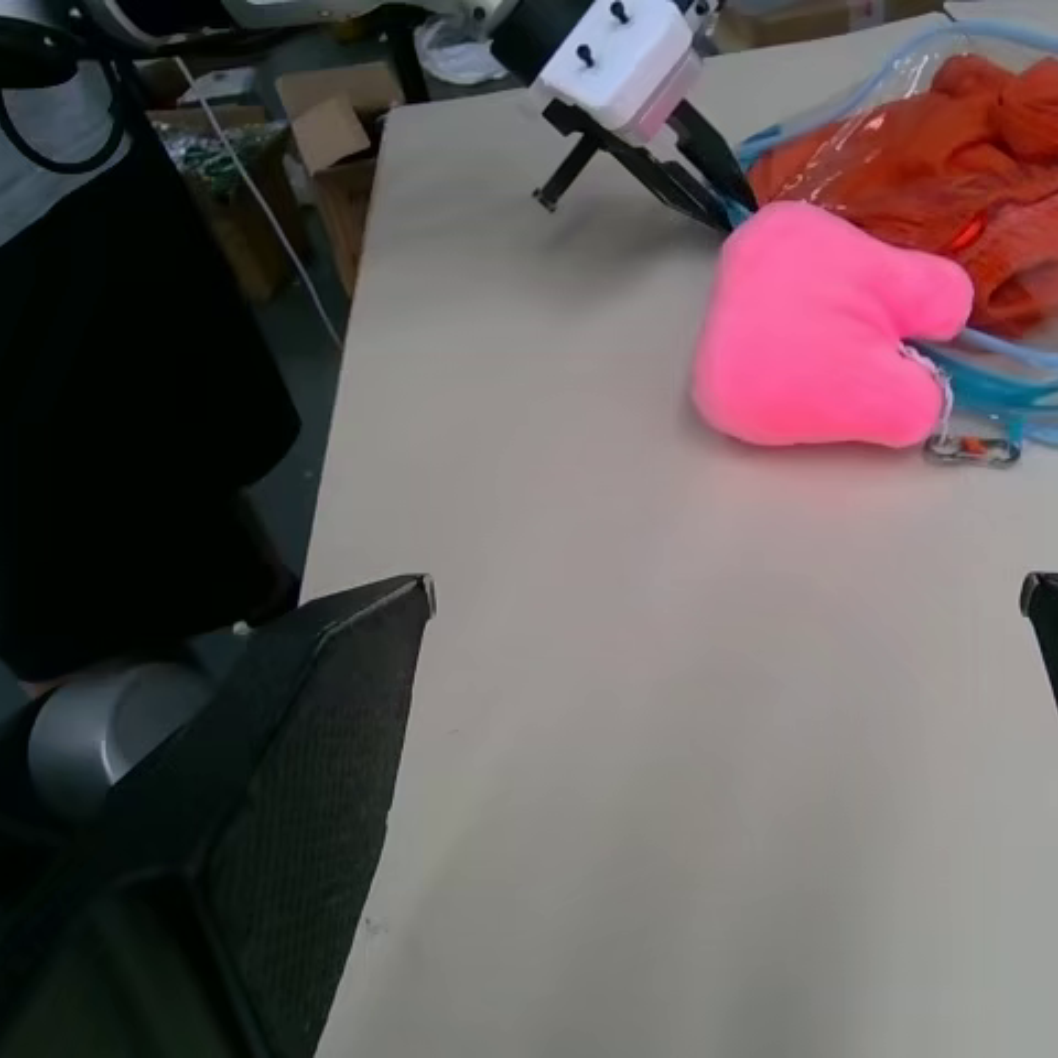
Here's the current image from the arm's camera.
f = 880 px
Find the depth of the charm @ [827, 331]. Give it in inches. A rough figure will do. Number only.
12

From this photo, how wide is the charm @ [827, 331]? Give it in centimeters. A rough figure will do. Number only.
8

